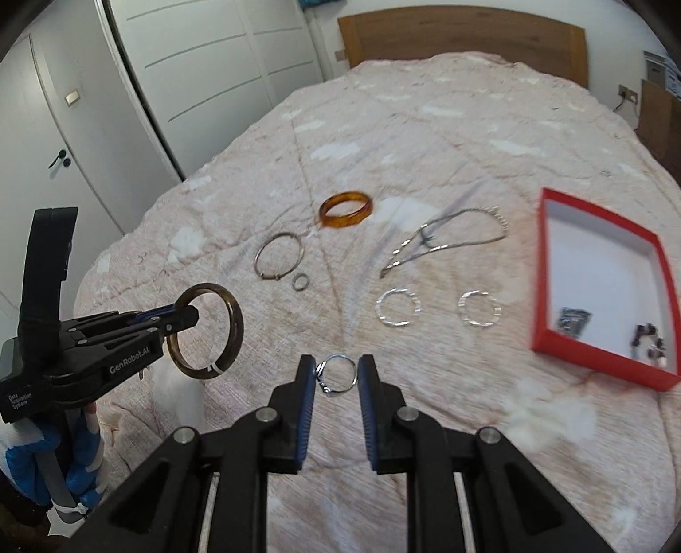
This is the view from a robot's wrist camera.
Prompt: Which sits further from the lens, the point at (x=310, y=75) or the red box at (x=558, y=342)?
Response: the point at (x=310, y=75)

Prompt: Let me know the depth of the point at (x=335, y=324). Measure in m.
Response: 0.256 m

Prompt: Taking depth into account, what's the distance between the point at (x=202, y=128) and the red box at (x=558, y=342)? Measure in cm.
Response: 138.0 cm

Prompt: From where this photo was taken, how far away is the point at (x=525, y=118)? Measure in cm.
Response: 53.4 cm

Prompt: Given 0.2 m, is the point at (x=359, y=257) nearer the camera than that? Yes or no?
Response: no

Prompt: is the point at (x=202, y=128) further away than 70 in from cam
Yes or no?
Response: no

